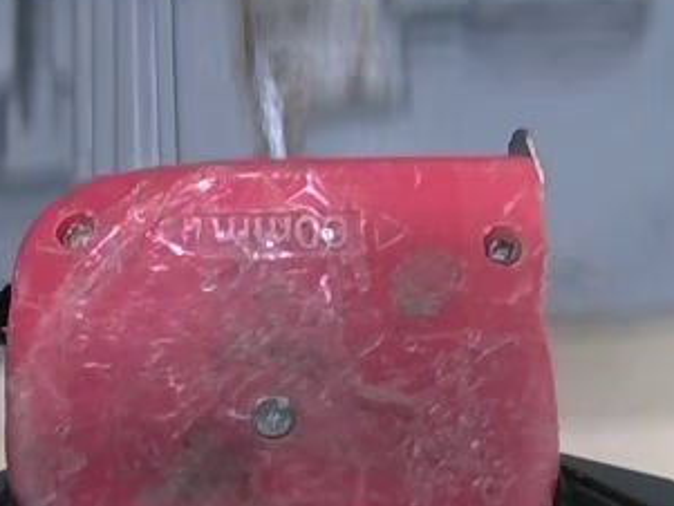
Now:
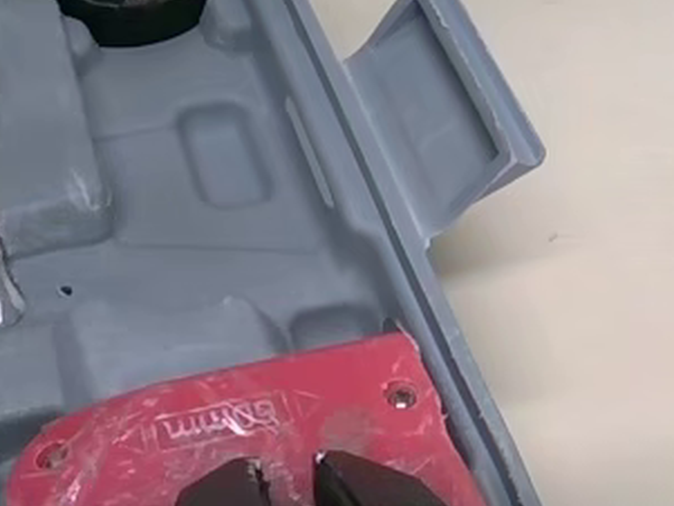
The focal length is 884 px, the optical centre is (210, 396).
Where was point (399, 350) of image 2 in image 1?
moved
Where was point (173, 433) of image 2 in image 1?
moved
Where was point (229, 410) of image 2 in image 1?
moved
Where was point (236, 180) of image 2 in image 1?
out of view
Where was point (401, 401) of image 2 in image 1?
moved
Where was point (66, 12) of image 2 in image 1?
out of view
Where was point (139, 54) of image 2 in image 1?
out of view
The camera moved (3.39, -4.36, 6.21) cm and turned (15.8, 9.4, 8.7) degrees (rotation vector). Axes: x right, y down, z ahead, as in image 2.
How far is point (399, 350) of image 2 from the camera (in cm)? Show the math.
Same point in image 1: it moved, so can't triangulate
Estimated depth ≈ 12.0 cm
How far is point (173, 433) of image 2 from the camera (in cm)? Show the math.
Same point in image 1: it moved, so can't triangulate
Estimated depth ≈ 11.4 cm
